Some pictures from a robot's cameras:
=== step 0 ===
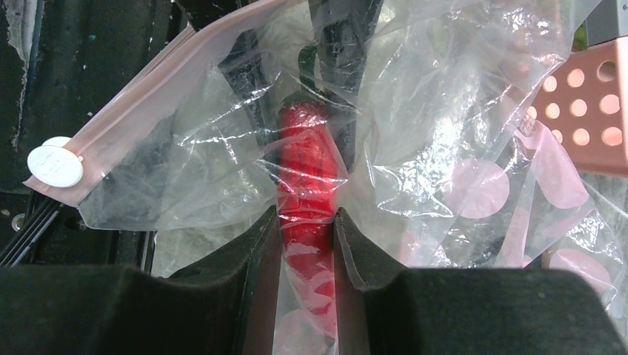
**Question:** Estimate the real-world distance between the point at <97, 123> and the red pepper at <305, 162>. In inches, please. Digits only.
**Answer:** 2.8

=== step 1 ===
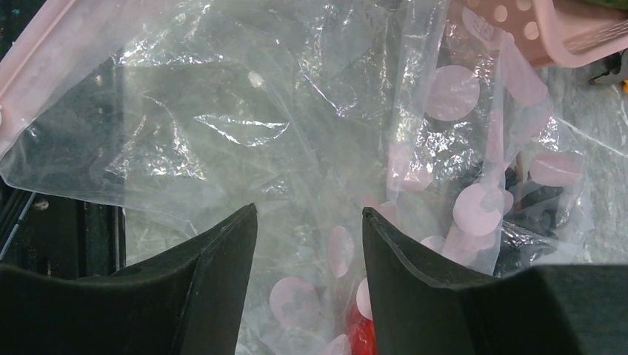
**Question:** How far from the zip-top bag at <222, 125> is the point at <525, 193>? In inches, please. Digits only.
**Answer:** 7.3

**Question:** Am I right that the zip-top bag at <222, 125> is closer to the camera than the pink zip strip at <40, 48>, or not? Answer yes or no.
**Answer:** no

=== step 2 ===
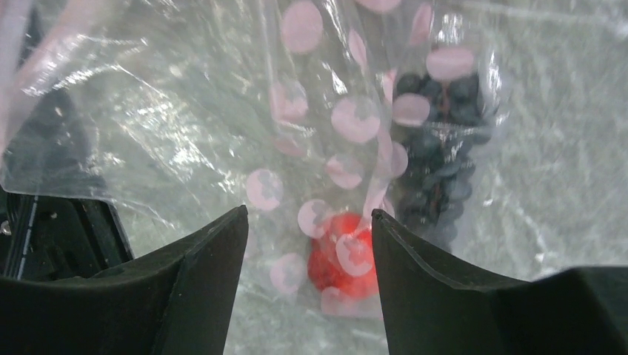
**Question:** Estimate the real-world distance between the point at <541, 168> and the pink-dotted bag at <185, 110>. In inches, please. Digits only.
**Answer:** 11.5

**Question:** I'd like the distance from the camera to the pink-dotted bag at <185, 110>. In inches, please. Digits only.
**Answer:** 9.0

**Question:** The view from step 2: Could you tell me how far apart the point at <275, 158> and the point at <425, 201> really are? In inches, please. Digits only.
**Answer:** 4.4

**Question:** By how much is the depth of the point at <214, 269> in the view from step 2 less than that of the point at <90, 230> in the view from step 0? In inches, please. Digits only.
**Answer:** 2.4

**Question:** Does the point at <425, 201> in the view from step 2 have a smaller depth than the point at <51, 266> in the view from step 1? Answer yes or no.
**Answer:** no

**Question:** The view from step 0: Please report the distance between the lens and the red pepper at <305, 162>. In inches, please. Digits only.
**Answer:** 4.6

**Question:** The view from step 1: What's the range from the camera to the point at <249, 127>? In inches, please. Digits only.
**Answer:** 7.7

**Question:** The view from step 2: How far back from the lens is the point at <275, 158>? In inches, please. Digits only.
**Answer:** 9.5

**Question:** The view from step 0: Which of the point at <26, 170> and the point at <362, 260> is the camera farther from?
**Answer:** point at <26, 170>

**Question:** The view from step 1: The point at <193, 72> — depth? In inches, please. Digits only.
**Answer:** 7.3

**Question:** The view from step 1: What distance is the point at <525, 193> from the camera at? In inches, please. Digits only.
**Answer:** 7.6

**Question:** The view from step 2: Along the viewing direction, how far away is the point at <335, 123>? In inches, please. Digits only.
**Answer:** 6.8

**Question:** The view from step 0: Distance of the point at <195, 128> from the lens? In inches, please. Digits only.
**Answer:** 7.0

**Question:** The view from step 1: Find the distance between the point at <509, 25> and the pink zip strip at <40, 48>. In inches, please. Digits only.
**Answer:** 8.1

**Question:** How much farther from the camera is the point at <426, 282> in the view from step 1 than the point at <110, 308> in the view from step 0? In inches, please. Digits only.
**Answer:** 1.3

